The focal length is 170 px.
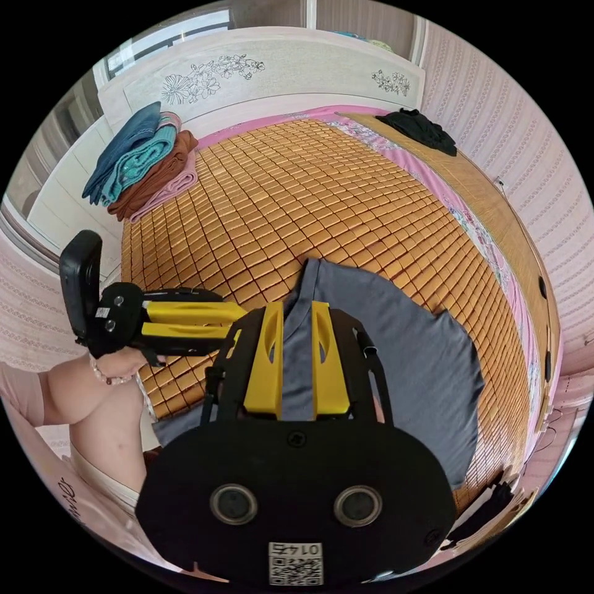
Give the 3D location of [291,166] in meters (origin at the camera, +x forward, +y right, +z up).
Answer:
(0.360, -0.017, 0.347)

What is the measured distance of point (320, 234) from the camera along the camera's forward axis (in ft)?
0.973

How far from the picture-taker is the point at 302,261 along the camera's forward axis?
0.281 meters

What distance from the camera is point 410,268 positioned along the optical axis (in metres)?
0.283

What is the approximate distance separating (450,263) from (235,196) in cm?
50.5

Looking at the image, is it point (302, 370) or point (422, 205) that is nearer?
point (302, 370)

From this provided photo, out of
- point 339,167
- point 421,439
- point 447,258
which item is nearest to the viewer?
point 421,439

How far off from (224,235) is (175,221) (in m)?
0.156

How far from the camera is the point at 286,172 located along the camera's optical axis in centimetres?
35.4

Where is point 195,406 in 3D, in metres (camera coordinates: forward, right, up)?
(0.211, -0.158, -0.158)

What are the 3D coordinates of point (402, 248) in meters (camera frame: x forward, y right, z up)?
(0.293, 0.203, 0.108)

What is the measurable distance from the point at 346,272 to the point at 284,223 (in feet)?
0.482

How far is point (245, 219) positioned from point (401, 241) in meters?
0.314

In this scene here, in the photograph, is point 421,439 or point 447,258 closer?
point 421,439

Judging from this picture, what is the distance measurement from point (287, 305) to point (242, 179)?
0.342m

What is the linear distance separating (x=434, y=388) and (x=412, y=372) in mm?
64

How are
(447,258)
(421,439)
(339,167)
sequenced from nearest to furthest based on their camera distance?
(421,439)
(447,258)
(339,167)

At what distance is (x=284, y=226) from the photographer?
0.301 meters

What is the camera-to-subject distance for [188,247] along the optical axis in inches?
11.40

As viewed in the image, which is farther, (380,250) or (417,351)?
(380,250)

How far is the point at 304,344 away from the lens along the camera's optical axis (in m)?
0.243

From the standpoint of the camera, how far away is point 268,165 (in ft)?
1.194

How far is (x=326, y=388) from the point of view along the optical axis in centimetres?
6.5
